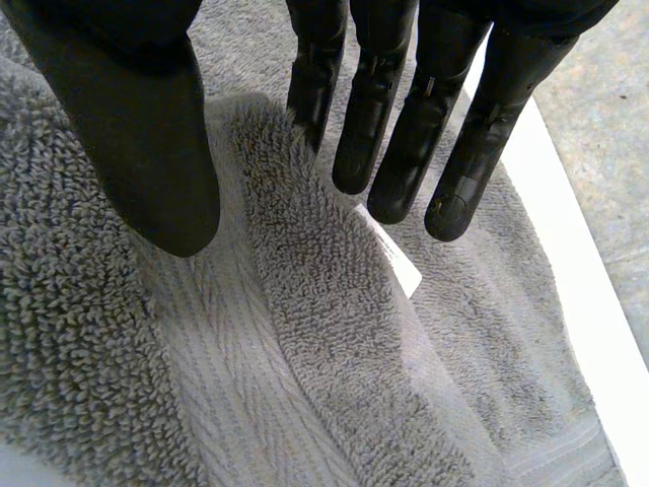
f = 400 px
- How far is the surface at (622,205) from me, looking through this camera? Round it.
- Around 52 centimeters.
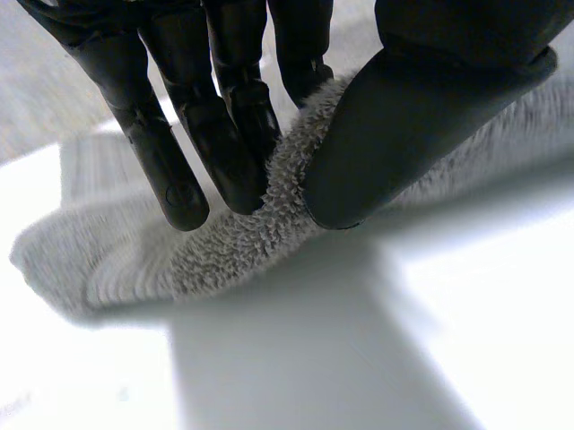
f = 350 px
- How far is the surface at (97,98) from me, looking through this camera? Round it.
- Around 60 centimeters.
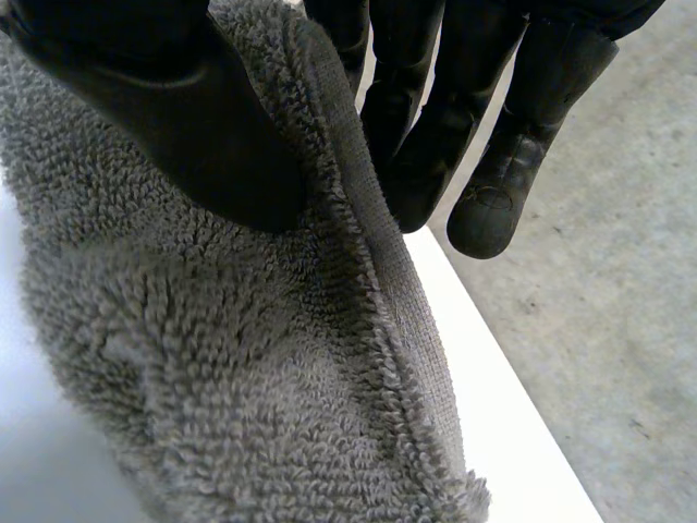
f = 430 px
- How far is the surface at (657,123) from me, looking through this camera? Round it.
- Around 57 centimeters.
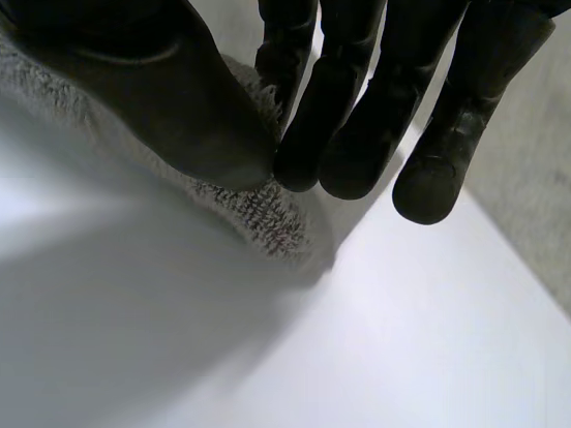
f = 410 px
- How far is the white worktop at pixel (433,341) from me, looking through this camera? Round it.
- Around 27 centimeters.
